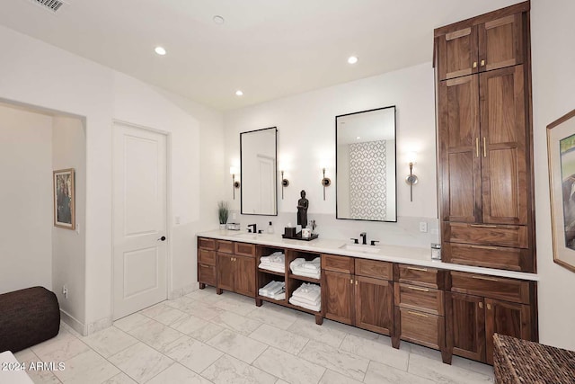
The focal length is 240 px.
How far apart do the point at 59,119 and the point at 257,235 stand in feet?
10.3

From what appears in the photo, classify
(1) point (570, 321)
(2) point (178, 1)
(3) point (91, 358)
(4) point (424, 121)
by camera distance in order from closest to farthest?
(1) point (570, 321) < (2) point (178, 1) < (3) point (91, 358) < (4) point (424, 121)

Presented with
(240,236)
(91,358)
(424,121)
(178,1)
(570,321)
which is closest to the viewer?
(570,321)

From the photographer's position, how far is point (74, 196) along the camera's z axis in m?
2.89

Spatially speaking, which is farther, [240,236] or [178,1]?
[240,236]

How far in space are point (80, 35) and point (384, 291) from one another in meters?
3.94

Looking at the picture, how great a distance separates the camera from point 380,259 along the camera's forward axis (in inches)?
97.8

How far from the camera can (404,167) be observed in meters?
2.99

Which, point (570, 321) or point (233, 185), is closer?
point (570, 321)

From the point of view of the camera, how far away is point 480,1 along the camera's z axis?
1961 mm

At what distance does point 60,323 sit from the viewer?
2941 mm

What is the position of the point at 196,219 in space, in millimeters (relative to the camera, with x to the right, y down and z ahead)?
(-1516, 463, 4008)

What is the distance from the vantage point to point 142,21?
7.10 ft

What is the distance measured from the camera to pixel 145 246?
3357 mm

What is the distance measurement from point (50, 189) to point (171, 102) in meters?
2.05

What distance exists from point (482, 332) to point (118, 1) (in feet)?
13.3

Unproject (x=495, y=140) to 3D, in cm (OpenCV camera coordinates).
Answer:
(177, -44, 206)

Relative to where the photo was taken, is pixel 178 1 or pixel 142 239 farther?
pixel 142 239

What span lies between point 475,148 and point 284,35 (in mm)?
2067

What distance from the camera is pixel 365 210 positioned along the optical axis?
3189 mm

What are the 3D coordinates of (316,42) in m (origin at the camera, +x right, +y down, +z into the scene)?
(0.30, -1.54, 2.49)

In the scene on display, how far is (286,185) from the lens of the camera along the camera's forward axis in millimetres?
3867

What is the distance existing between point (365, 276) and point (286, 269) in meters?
1.01
